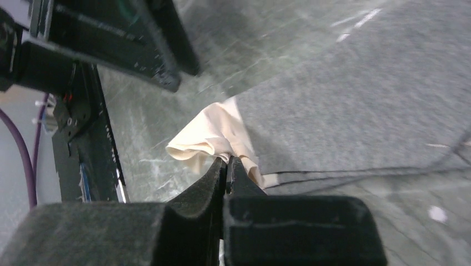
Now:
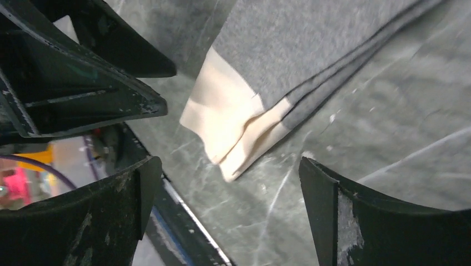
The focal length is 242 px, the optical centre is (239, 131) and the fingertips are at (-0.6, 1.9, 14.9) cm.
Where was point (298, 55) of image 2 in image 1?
[302, 148]
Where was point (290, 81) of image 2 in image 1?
[287, 164]
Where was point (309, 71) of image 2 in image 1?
[305, 165]
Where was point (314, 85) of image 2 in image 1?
[304, 178]
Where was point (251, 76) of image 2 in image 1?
[256, 140]
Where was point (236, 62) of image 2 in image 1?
[248, 122]
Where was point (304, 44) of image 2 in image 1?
[310, 143]
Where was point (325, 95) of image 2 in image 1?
[308, 190]
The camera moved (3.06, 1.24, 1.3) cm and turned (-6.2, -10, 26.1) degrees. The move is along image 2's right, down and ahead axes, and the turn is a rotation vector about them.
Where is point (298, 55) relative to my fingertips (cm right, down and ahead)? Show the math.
In image 1: (302, 148)
Lens distortion: small
With the camera's turn undone = (302, 148) rotated by (6.2, 10, -26.1) degrees = (344, 81)
Disparity in x = 344 - 298 = 46 px
Pixels from centre = 344 - 239 = 105 px
Depth = (focal length * move right - pixels from centre * move ahead) / disparity = (242 * 3.06 - 105 * 1.3) / 46 = (740.52 - 136.5) / 46 = 604.02 / 46 = 13.1 cm
Right of the camera = (x - centre x) * depth / focal length = (298 - 239) * 13.1 / 242 = 3.2 cm
Down from the camera = (y - centre y) * depth / focal length = (55 - 131) * 13.1 / 242 = -4.1 cm
From the fingertips = (right, down, depth) - fingertips = (3.2, -4.1, 13.1) - (-0.6, 1.9, 14.9) = (3.8, -6.0, -1.8) cm
Is that point where the fingertips would close? no
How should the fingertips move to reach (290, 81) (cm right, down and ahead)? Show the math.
In image 1: (287, 164)
Lens distortion: small
With the camera's turn undone = (287, 164) rotated by (6.2, 10, -26.1) degrees = (336, 104)
Disparity in x = 336 - 290 = 46 px
Pixels from centre = 336 - 239 = 97 px
Depth = (focal length * move right - pixels from centre * move ahead) / disparity = (242 * 3.06 - 97 * 1.3) / 46 = (740.52 - 126.1) / 46 = 614.42 / 46 = 13.4 cm
Right of the camera = (x - centre x) * depth / focal length = (290 - 239) * 13.4 / 242 = 2.8 cm
Down from the camera = (y - centre y) * depth / focal length = (81 - 131) * 13.4 / 242 = -2.8 cm
From the fingertips = (right, down, depth) - fingertips = (2.8, -2.8, 13.4) - (-0.6, 1.9, 14.9) = (3.4, -4.7, -1.5) cm
Is that point where the fingertips would close? no
